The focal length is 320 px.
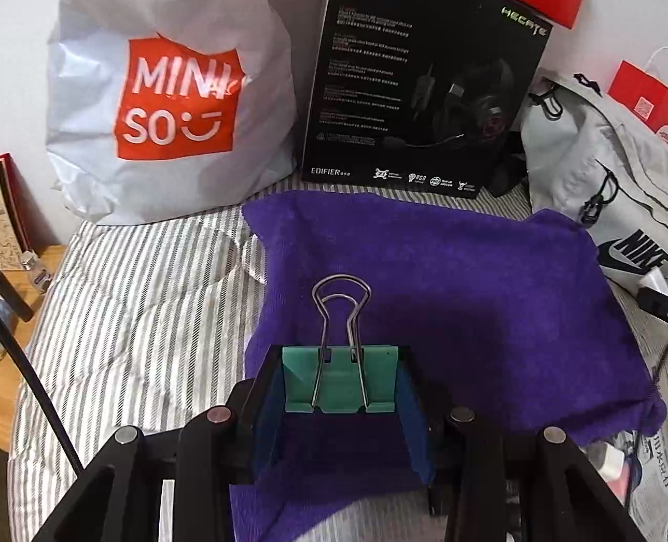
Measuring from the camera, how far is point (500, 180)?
0.368 meters

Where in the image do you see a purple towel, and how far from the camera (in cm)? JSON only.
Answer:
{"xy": [448, 286], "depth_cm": 24.8}

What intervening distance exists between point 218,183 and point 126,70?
119mm

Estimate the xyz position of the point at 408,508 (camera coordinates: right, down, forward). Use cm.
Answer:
(4.3, 13.8, 14.3)

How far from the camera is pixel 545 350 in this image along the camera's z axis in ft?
0.722

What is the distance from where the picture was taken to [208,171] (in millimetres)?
216

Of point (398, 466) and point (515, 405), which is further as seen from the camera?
point (515, 405)

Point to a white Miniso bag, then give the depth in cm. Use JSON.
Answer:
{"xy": [163, 84], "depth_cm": 15.1}

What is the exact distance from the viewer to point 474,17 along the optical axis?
0.184 meters

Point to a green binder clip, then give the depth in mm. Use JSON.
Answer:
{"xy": [338, 382], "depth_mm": 106}

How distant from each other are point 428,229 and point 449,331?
0.091 metres

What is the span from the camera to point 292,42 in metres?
0.214

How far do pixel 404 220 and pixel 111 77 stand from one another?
0.832 ft

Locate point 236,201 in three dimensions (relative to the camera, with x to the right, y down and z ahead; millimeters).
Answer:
(-88, -63, 273)

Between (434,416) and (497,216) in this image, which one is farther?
(497,216)

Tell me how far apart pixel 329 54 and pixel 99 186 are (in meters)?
0.215

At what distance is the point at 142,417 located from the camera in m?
0.154

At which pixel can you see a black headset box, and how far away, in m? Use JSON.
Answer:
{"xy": [422, 79], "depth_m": 0.234}

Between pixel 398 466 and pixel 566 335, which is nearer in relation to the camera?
pixel 398 466

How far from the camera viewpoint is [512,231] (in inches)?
10.72

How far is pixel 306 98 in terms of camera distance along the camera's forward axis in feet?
0.848
